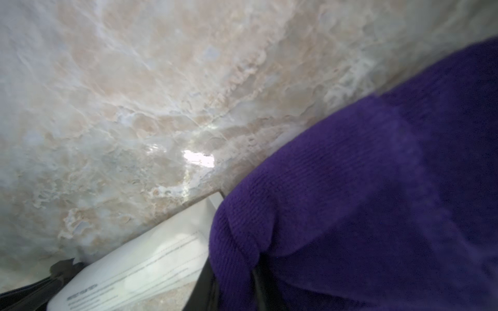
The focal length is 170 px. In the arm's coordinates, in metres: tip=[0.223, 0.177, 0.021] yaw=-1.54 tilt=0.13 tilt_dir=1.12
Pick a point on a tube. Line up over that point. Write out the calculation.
Tube: at (139, 269)
Spot straight below the gripper: (244, 234)
Gap right in the image: about -0.064 m
Gap up in the image: about -0.020 m
Image right, in the arm's axes = (cos(yaw), sin(yaw)) = (cos(-1.54), sin(-1.54)) = (0.031, -1.000)
Image up, in the arm's axes = (-sin(yaw), cos(yaw)) = (1.000, 0.031)
Move = gap right * image right + gap up * image up = -0.064 * (0.031, -1.000) + (-0.020) * (1.000, 0.031) = (-0.022, 0.063) m
New position = tip + move = (0.223, 0.177) + (-0.022, 0.063) = (0.201, 0.240) m
Distance to move = sqrt((-0.022)^2 + 0.063^2) = 0.067 m
Lined up before the move (within 0.02 m)? 0.067 >= 0.02, so no
